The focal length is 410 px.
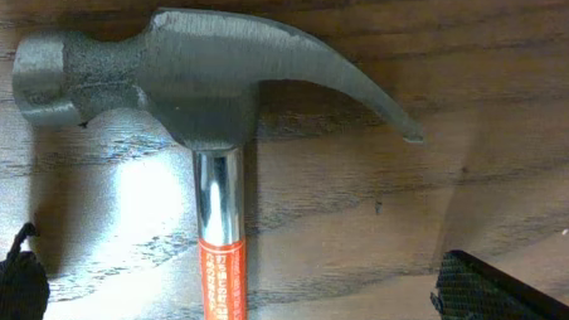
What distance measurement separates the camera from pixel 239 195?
78mm

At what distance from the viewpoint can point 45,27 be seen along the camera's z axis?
0.068 m

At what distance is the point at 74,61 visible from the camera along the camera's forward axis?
59 millimetres

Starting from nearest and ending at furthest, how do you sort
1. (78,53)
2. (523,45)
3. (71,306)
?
1. (78,53)
2. (523,45)
3. (71,306)

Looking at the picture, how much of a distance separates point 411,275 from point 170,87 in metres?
0.077

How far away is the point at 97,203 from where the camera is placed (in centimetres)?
8.7

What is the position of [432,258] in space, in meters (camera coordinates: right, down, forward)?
(0.035, 0.024, 0.105)

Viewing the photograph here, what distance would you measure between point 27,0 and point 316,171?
6.5cm

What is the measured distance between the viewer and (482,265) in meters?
0.094

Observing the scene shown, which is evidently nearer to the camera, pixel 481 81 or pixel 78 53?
pixel 78 53

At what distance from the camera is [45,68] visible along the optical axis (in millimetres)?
58

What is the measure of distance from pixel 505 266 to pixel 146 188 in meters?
0.089

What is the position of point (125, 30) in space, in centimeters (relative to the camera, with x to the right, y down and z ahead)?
(-2.9, -2.3, 7.0)

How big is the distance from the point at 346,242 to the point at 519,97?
1.85 inches

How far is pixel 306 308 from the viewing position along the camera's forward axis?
4.30 inches

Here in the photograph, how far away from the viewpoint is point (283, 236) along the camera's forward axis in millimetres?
97

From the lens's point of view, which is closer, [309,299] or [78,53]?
[78,53]

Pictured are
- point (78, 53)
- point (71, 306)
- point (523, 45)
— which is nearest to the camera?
point (78, 53)

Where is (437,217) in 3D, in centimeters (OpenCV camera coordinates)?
(3.4, 1.3, 9.9)

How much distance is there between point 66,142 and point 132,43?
0.104 ft

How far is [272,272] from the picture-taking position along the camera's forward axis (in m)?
0.102

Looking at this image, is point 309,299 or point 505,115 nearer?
point 505,115
